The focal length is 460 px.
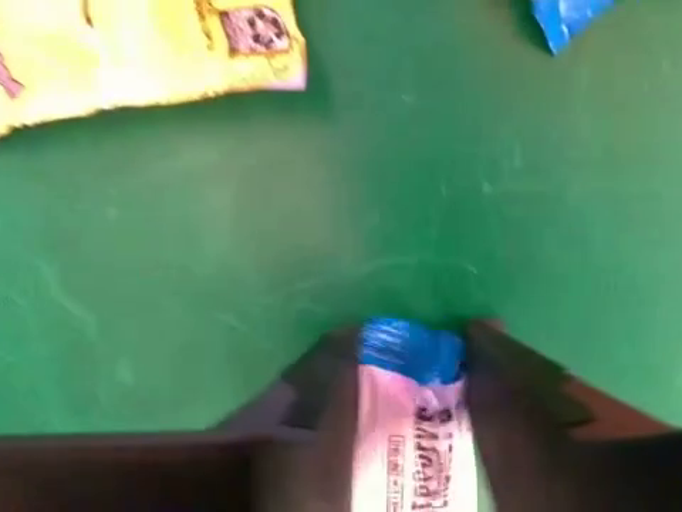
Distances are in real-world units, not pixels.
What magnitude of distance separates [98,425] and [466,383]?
80mm

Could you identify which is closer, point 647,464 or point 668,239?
point 647,464

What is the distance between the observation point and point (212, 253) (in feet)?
0.31

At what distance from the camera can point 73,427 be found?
104mm

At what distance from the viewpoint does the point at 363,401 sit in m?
0.10

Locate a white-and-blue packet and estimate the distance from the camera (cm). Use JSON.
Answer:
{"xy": [407, 428], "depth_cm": 9.5}

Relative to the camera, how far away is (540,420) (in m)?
0.06

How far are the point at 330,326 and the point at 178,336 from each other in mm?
32

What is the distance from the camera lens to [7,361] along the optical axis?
0.10 m

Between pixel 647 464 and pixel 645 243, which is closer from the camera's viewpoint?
pixel 647 464

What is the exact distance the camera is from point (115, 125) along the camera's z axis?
9.4 centimetres

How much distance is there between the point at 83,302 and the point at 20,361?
20 millimetres

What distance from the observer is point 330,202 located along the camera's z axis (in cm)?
9.2

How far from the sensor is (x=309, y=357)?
0.08m

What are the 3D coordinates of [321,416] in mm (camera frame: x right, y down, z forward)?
(-2, 21, 61)

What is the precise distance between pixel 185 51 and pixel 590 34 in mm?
74

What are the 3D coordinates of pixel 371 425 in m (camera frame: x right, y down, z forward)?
(0.007, 0.035, 0.096)
